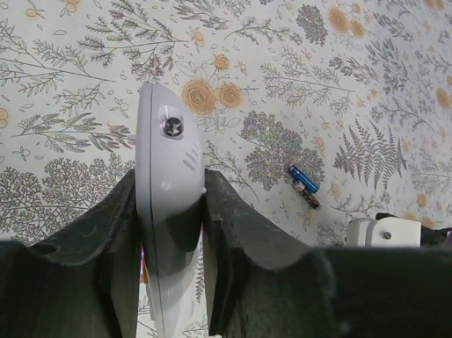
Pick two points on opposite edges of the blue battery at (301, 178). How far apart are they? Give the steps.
Physical size ≈ 4.3 cm
Opposite edges: (289, 168), (317, 191)
Size in the image = √((317 - 289)² + (191 - 168)²) = 36 px
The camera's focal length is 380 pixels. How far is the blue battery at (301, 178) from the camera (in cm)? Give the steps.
Depth = focal length × physical size / size in the image = 380 × 4.3 / 36 = 45.4 cm
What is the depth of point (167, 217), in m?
0.113
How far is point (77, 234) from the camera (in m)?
0.084
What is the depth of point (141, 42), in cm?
38.2
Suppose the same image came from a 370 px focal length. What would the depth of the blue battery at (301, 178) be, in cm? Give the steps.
Depth = focal length × physical size / size in the image = 370 × 4.3 / 36 = 44.2 cm
